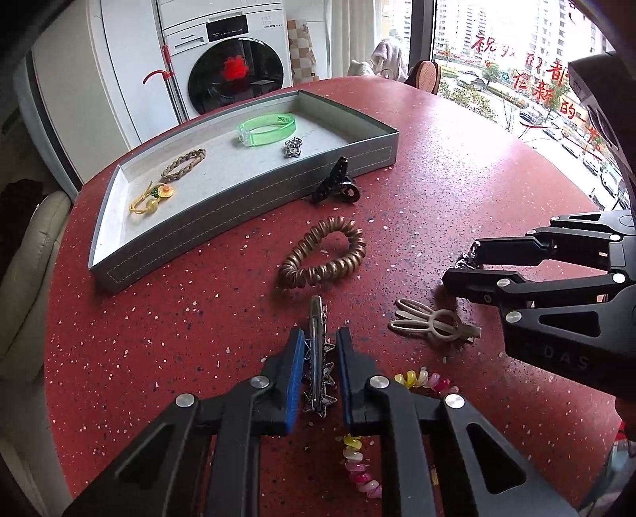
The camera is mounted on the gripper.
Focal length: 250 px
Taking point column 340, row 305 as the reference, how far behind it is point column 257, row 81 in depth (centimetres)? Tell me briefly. 79.6cm behind.
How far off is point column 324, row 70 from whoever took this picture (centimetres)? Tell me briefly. Looks like 112.0cm.
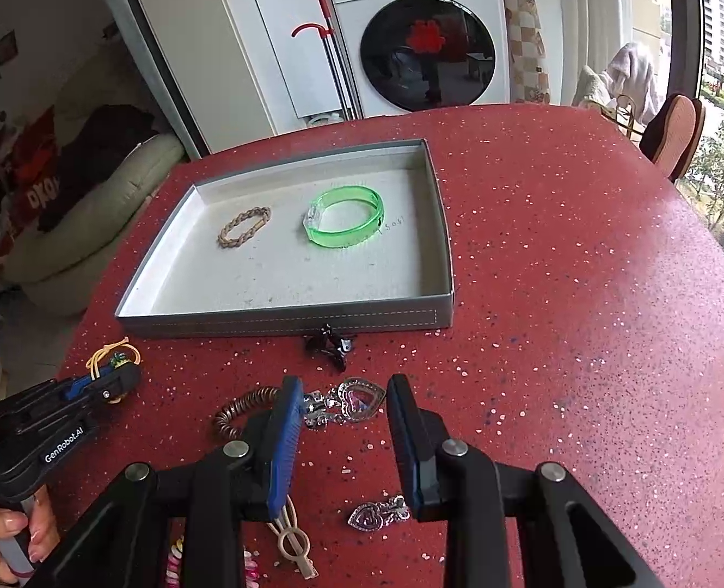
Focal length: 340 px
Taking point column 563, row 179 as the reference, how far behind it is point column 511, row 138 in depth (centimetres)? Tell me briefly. 6.5cm behind.
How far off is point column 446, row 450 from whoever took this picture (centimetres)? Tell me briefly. Looks like 7.1cm.
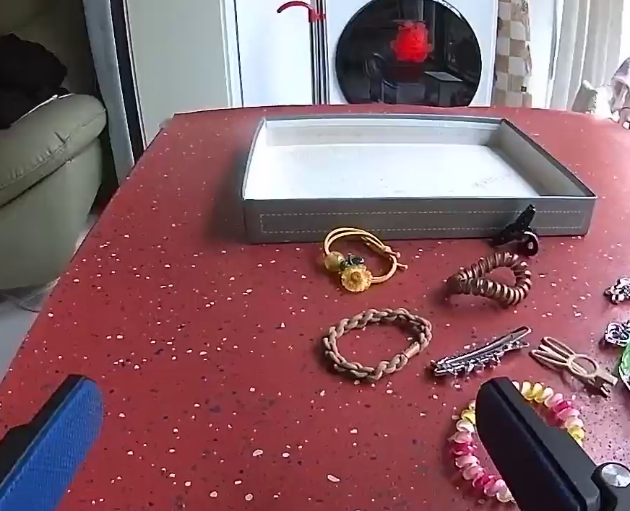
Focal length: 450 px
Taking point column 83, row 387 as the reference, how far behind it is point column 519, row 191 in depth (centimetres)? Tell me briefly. 29.3cm behind.
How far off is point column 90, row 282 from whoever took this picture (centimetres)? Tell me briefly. Looks like 29.6cm.
